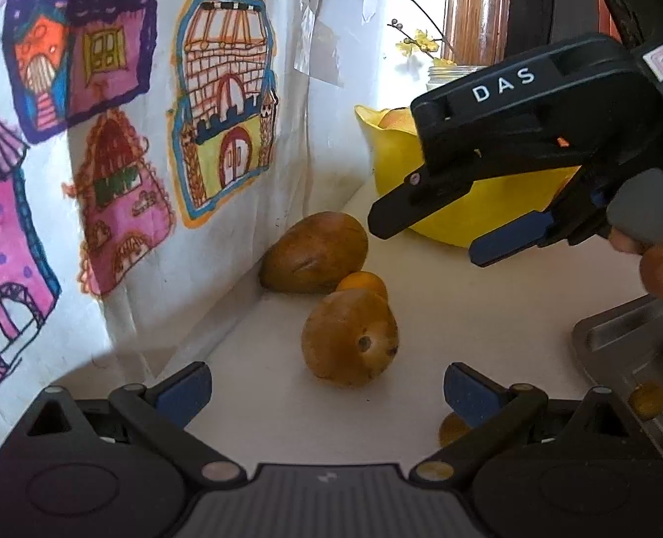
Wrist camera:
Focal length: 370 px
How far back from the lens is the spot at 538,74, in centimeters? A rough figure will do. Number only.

8

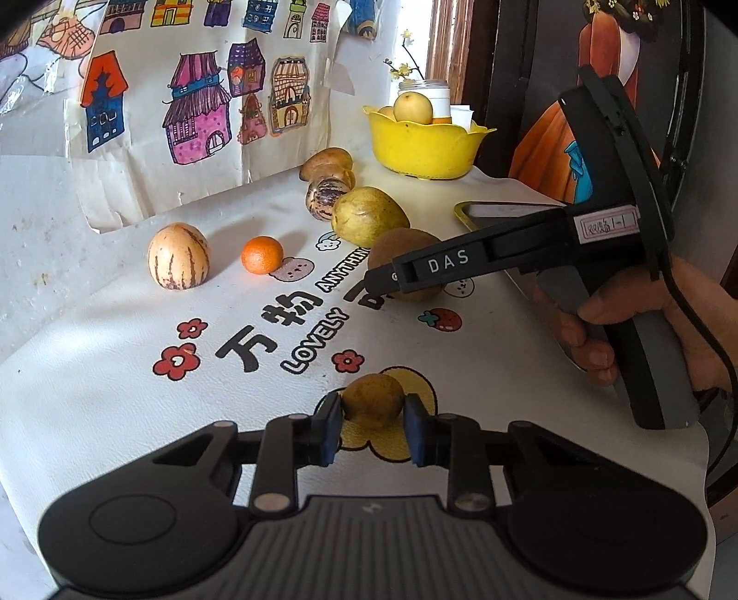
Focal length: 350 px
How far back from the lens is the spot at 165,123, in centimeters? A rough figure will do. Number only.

22

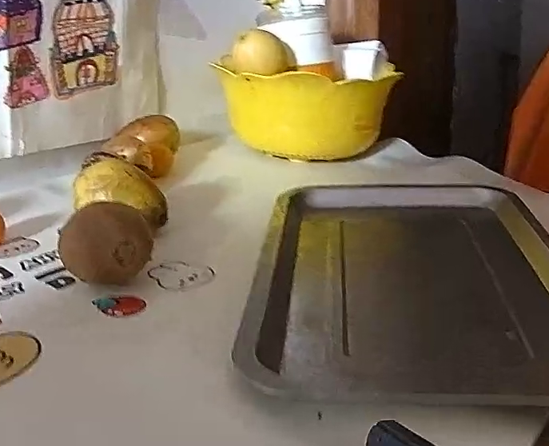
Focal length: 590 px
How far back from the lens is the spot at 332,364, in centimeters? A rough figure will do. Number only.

28

